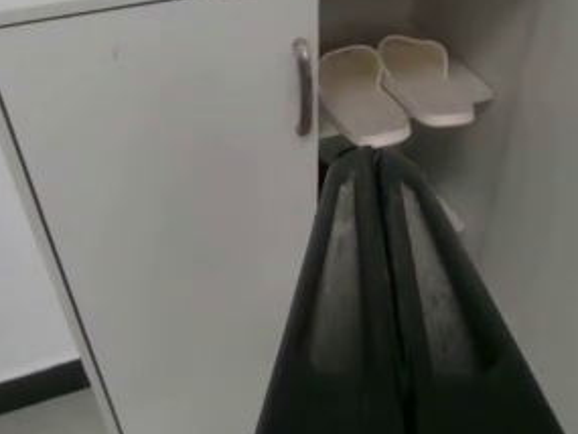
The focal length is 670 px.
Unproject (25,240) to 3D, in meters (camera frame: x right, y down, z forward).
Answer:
(-0.363, 0.031, 0.938)

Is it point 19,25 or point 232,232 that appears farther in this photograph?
point 232,232

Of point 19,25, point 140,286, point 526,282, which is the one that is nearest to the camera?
point 19,25

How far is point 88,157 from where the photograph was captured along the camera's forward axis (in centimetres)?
54.1

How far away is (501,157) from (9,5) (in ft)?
1.853

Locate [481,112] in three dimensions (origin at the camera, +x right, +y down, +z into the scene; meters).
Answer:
(0.238, -0.129, 0.807)

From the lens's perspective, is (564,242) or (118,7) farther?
(564,242)

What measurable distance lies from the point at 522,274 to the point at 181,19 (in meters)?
0.533

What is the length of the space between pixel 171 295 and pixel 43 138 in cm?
22.6

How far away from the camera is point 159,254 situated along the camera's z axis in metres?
0.638

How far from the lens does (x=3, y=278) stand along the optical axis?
0.971m

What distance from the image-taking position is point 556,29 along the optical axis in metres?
0.640

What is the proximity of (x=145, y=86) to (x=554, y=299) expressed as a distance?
52.5cm

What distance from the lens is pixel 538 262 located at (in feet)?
2.544

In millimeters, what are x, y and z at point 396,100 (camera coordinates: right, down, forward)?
(122, -133, 746)

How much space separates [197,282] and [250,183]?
0.415 feet

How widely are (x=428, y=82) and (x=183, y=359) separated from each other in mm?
422

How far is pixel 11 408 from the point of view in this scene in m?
1.125

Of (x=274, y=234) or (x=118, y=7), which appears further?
(x=274, y=234)

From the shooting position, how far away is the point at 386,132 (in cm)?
68.1

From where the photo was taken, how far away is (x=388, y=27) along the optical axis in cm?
92.1

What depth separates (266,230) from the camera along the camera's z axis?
67.7 cm

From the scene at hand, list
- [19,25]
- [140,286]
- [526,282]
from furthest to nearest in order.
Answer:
[526,282] → [140,286] → [19,25]
